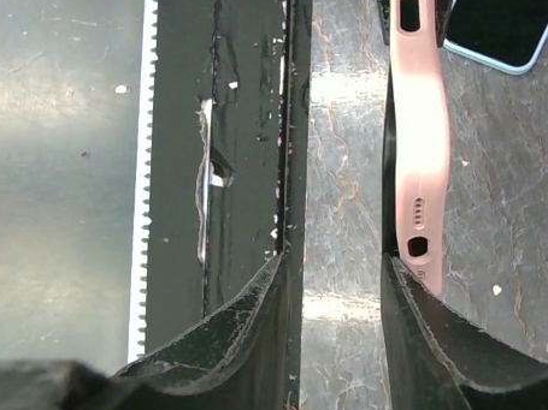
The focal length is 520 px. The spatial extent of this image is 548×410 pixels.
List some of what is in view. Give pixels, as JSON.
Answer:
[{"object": "phone", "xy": [388, 183]}]

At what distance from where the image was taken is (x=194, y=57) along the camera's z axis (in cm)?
45.0

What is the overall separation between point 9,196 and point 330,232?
11.70 inches

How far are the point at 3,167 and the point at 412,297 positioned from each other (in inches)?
19.10

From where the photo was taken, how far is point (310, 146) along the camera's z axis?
16.54 inches

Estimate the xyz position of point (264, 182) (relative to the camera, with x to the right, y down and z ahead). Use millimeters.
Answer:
(-6, -19, 430)

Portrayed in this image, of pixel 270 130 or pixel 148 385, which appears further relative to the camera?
pixel 270 130

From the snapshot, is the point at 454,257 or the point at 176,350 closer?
the point at 176,350

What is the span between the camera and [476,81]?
38.0 centimetres

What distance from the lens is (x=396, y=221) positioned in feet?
0.428

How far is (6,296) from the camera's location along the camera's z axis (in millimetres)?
499

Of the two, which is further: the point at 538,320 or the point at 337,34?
the point at 337,34

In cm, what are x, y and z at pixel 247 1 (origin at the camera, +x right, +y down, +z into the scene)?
(-2.0, -17.0, 44.0)

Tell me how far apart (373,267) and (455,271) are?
0.206 feet

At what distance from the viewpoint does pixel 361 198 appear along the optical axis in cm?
40.5

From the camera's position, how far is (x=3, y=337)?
49.8cm

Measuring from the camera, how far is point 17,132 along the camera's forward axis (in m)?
0.501

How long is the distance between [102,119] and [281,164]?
16.6 centimetres
